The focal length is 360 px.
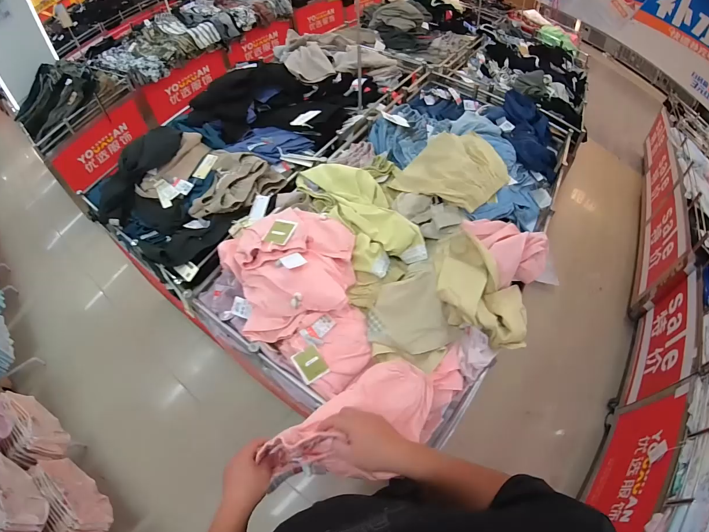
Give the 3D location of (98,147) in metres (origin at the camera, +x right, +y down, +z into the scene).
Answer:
(-1.599, -0.808, 1.761)

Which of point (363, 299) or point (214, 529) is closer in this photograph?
point (214, 529)

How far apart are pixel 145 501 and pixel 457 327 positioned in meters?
1.914

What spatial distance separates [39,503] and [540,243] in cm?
167.6

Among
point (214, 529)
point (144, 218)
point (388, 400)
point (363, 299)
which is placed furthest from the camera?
point (144, 218)

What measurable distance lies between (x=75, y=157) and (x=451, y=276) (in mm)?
2265

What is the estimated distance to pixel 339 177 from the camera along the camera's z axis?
1.034 m

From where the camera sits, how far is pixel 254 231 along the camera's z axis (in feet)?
2.739

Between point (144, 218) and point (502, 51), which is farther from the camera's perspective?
point (502, 51)

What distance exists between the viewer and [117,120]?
5.907 ft

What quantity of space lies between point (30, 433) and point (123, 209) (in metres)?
1.004

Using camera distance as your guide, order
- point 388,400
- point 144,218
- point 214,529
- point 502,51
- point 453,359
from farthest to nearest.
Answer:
point 502,51, point 144,218, point 453,359, point 388,400, point 214,529

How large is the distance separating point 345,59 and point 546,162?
0.973 meters

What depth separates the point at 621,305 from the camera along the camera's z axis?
182.7 cm

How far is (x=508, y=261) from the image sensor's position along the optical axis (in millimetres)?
836

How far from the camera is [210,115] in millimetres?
1244

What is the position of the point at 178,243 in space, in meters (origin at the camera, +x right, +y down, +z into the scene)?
(-0.474, -0.066, 0.885)

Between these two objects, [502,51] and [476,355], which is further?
[502,51]

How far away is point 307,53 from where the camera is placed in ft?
4.815

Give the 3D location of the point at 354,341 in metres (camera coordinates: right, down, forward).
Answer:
(0.002, 0.175, 0.825)

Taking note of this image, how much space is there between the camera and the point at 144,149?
3.254 feet

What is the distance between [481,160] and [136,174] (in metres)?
1.081

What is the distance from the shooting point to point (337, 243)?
34.85 inches
